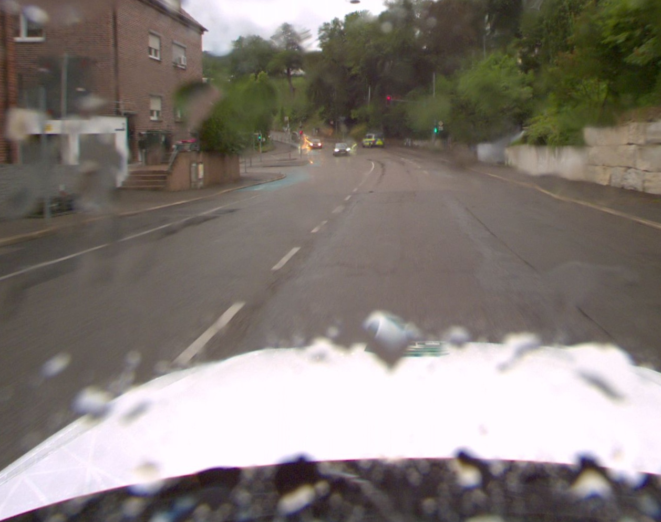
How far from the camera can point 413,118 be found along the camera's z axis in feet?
207

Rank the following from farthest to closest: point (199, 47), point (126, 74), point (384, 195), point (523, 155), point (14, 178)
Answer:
point (199, 47), point (523, 155), point (126, 74), point (384, 195), point (14, 178)

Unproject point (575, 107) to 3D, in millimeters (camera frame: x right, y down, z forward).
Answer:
(11871, -7080, 22432)

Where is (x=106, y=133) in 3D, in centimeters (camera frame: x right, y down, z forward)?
(-821, -473, 1968)

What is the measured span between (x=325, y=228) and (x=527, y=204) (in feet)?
19.5

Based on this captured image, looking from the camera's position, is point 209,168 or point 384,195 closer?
point 384,195

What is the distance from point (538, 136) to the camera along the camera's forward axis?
23083 mm

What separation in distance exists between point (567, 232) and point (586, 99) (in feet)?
67.0

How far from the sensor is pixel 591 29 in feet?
53.6

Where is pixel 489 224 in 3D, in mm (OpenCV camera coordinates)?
(3125, -670, 9689)

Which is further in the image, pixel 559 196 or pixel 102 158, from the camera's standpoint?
pixel 102 158

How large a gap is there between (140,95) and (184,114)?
216 inches

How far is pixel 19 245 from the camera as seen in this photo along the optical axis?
10312 mm

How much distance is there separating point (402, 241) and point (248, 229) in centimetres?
363

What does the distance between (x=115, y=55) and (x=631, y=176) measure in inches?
769

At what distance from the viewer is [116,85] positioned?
20.6 metres

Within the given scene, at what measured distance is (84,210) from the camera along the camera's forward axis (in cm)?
1443

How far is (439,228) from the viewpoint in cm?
943

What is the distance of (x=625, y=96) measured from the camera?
1614 cm

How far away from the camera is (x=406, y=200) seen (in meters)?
14.6

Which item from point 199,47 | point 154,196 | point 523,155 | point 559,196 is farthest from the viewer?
point 199,47

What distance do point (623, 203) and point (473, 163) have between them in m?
26.3

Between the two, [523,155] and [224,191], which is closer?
[224,191]
